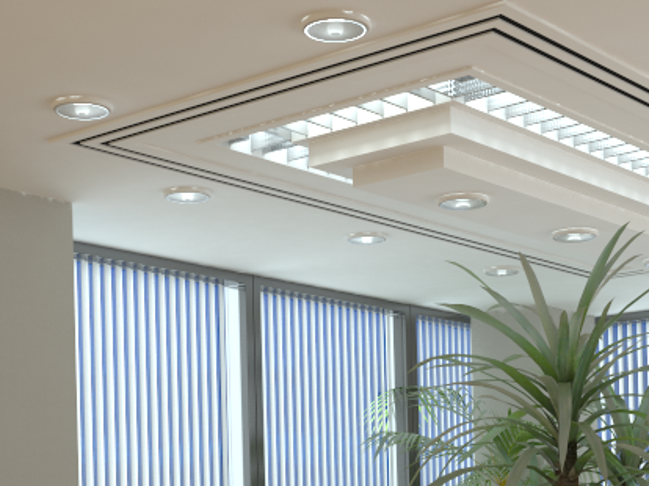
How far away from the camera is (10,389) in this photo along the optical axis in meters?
6.35

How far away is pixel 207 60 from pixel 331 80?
1.50ft

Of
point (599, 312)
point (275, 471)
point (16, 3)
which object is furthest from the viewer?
point (599, 312)

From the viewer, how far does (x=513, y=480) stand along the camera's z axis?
259 centimetres

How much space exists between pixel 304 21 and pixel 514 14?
2.14 feet

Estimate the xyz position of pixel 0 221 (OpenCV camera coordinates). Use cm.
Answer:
(-147, -8, 649)

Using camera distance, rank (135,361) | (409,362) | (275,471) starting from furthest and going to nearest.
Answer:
(409,362)
(275,471)
(135,361)

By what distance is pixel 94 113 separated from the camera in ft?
17.6

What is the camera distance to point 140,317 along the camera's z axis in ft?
26.4

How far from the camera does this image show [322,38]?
15.2ft

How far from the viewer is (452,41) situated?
187 inches

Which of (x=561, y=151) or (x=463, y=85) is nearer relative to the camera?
(x=463, y=85)

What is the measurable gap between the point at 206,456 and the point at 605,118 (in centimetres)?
368

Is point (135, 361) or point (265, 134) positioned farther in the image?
point (135, 361)

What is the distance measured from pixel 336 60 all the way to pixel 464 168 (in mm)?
1012

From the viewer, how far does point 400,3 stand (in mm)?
4441

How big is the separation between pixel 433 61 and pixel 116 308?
11.4 ft

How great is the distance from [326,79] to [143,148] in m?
1.10

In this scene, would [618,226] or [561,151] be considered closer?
[561,151]

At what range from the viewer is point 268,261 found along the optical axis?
8.28 meters

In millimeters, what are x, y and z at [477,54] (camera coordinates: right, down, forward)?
(520, -625, 4882)

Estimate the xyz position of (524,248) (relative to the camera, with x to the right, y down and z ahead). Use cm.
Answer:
(114, 3, 803)

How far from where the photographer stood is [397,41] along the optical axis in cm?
472
